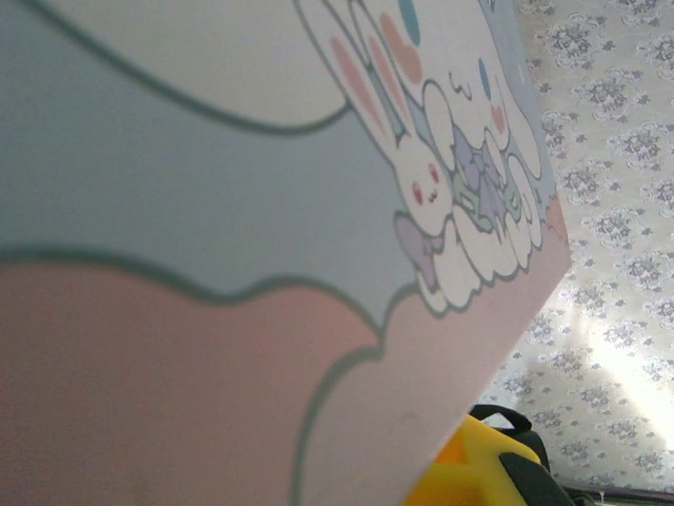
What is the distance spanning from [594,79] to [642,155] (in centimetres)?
12.7

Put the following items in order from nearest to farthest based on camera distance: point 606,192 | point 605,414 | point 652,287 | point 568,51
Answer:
point 568,51 < point 606,192 < point 652,287 < point 605,414

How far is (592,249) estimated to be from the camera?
61.1 centimetres

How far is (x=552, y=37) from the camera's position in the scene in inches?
20.74

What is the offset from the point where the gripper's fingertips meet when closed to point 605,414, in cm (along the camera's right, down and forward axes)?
(44.9, 24.1, 60.7)

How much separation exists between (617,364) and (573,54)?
1.587ft

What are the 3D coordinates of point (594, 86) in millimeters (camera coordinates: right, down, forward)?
(334, -221, 541)

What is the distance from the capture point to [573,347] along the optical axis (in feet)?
2.180

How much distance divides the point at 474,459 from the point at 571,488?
89.4 cm

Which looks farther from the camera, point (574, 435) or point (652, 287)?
point (574, 435)

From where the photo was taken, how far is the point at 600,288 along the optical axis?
62.9cm

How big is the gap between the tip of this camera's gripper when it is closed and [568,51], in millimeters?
604

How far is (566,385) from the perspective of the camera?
2.257 feet

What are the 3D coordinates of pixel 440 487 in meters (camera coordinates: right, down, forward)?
(0.014, 0.033, 0.058)

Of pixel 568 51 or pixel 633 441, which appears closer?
pixel 568 51

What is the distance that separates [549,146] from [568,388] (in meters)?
0.406

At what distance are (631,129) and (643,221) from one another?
136mm

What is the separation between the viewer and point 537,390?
695mm

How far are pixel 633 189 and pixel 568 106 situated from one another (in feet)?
0.505

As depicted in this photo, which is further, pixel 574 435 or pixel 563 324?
pixel 574 435

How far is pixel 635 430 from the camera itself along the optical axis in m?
0.705

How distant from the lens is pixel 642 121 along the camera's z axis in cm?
55.0

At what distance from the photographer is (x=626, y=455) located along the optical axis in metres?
0.723

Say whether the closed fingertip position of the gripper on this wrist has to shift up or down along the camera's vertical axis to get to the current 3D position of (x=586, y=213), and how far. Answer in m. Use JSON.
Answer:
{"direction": "up", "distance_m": 0.093}

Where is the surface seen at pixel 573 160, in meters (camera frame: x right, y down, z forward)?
(0.323, -0.130, 0.573)

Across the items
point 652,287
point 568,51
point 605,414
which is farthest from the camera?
point 605,414
